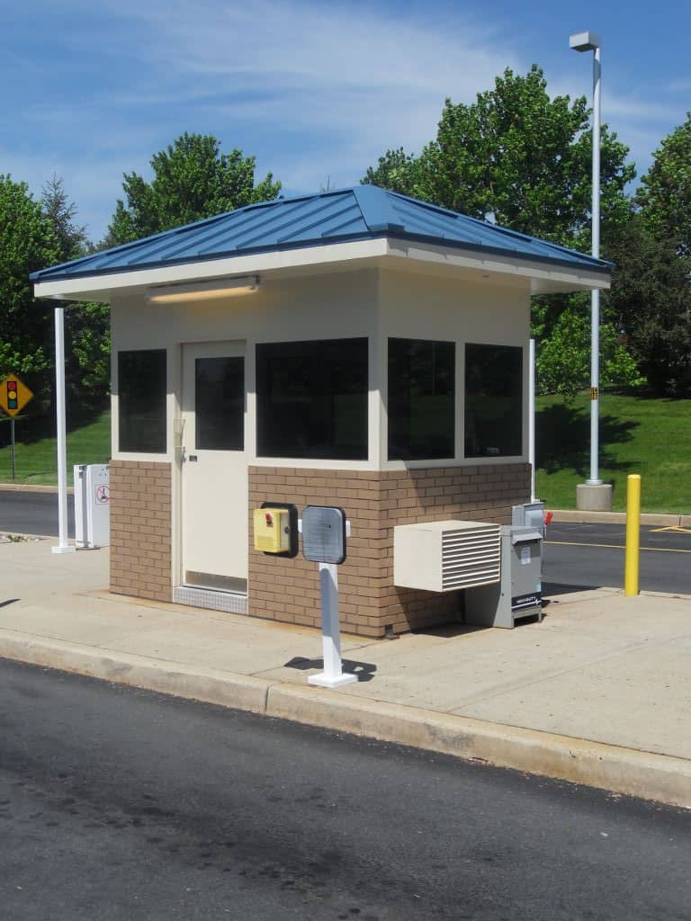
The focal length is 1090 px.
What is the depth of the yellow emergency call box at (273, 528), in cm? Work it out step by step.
Opposite edges: (271, 507), (271, 555)
Actual size ≈ 31.4 cm
Apparent size = 555 - 507 = 48 px
Distance from the camera = focal length × actual size / apparent size = 1090 × 31.4 / 48 = 713.0 cm
